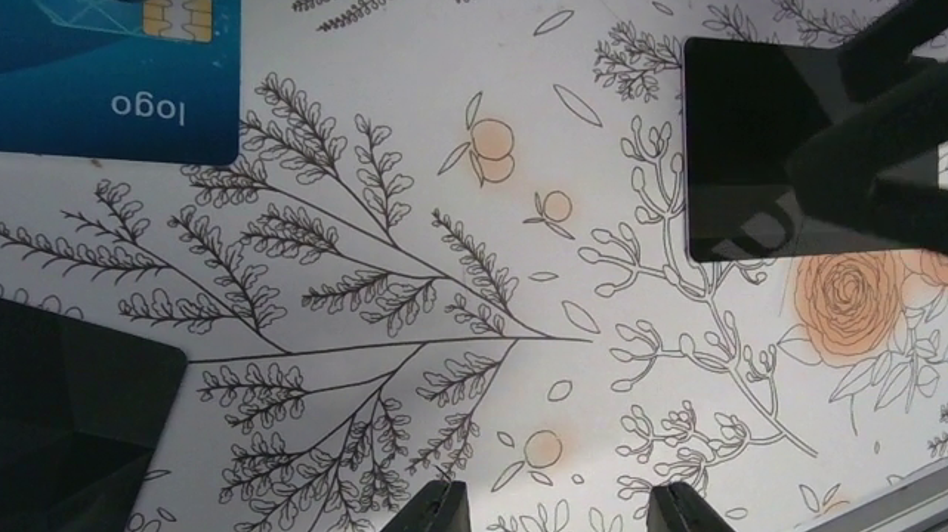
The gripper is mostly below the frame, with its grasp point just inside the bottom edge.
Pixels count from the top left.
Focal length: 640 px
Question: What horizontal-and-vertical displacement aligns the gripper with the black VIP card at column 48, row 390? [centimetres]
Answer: left 9.1, up 0.7

